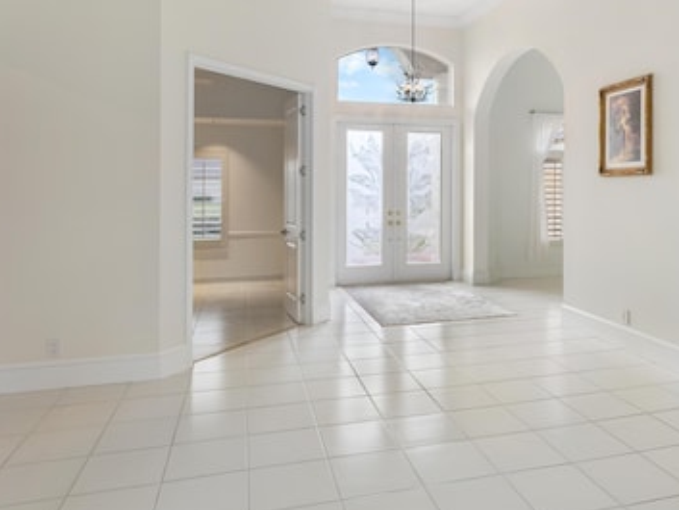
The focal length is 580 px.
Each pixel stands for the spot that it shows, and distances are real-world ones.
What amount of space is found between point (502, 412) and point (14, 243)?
325 centimetres

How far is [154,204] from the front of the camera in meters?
4.16

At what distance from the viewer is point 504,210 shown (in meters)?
8.57

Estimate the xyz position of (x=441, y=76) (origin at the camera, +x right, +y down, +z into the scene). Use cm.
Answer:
(153, -265, 844)

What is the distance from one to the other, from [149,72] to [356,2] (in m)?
4.30

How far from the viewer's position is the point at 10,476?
2897 millimetres

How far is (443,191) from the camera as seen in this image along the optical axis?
27.8 ft

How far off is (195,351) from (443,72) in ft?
18.5

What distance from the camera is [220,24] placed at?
453 centimetres

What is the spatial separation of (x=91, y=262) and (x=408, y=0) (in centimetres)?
532

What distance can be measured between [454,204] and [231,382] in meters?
5.20

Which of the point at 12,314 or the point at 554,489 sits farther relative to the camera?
the point at 12,314

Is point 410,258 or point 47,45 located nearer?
point 47,45

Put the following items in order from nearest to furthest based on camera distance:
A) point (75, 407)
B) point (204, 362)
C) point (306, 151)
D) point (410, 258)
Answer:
point (75, 407) → point (204, 362) → point (306, 151) → point (410, 258)

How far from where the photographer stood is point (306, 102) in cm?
558

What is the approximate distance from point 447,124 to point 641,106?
13.8 ft

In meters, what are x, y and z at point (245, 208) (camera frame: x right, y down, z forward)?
(-1.38, -0.71, 9.09)

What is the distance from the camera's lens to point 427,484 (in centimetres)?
256

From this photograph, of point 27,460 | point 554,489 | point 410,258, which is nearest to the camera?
point 554,489

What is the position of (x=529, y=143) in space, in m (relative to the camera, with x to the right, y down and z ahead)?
(2.92, -1.71, 8.56)

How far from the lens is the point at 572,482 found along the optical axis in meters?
2.50

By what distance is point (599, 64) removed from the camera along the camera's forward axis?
4.84m

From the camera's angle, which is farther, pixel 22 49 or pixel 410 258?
pixel 410 258
